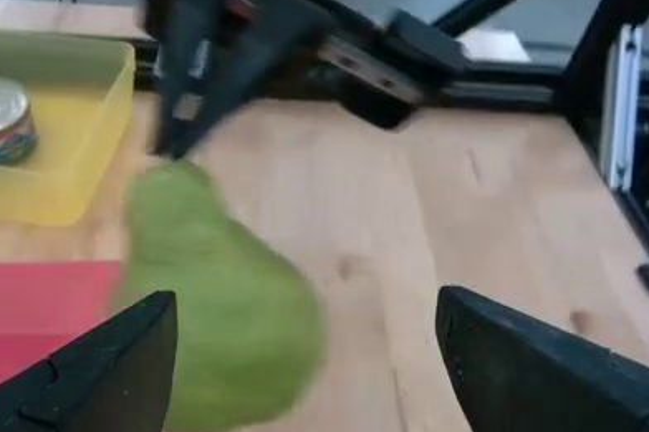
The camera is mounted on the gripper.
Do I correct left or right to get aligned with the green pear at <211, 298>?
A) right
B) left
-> B
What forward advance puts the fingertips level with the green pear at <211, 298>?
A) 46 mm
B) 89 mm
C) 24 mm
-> A
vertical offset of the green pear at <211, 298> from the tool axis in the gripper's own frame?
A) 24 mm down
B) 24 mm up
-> A
